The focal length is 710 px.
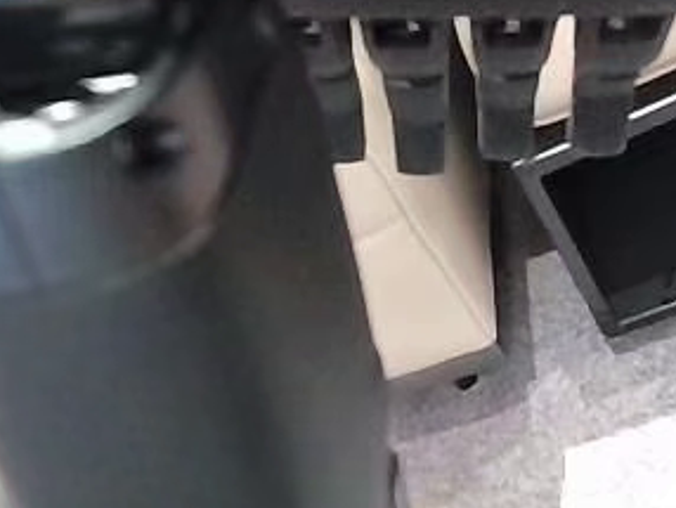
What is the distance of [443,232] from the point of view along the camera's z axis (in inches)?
20.37

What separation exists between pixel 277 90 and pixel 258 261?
0.046 feet

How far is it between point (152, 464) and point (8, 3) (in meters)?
0.035

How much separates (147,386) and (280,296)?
0.012 metres

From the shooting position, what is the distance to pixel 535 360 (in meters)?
0.624

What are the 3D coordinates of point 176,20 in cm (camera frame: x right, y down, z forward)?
(-1.1, -1.7, 5.2)

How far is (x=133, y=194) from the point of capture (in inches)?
1.92

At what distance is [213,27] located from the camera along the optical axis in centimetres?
5.3

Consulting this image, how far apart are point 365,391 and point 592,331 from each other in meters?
0.578

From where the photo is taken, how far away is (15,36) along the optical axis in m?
0.053

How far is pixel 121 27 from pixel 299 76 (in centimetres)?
1.5

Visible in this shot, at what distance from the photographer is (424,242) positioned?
1.610 ft

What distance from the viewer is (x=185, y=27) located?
0.052m

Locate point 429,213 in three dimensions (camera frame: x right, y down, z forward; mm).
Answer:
(65, -29, 505)

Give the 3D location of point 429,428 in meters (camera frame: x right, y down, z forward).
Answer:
(0.083, 0.157, 0.647)

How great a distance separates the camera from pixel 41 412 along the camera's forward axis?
0.056 metres

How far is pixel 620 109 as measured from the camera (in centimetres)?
12.9
